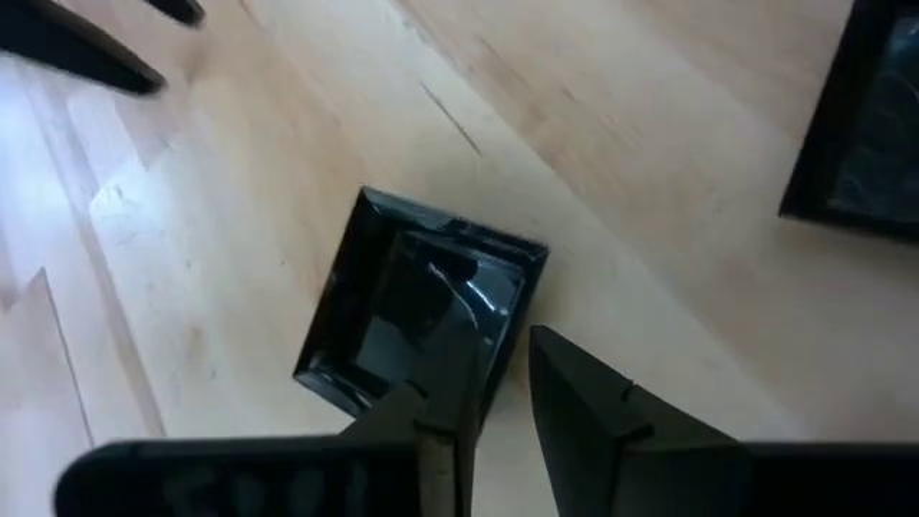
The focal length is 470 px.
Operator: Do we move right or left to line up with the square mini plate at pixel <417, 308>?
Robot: left
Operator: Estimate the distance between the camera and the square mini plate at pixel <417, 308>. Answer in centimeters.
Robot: 14.2
